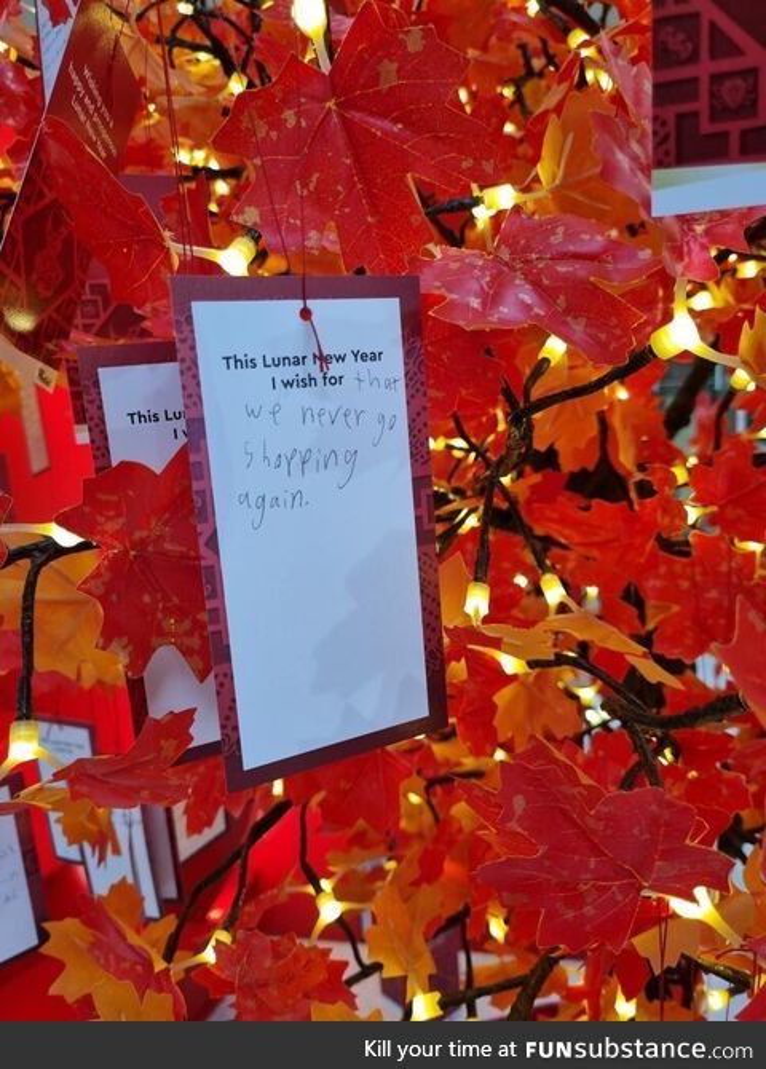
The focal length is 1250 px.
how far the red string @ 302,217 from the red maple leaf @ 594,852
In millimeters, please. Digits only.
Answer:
206
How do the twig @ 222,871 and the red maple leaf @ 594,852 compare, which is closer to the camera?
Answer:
red maple leaf
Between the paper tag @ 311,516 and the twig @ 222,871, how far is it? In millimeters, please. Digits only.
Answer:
201
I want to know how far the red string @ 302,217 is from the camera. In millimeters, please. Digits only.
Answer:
370
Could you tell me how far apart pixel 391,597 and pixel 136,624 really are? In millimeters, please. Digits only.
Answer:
78
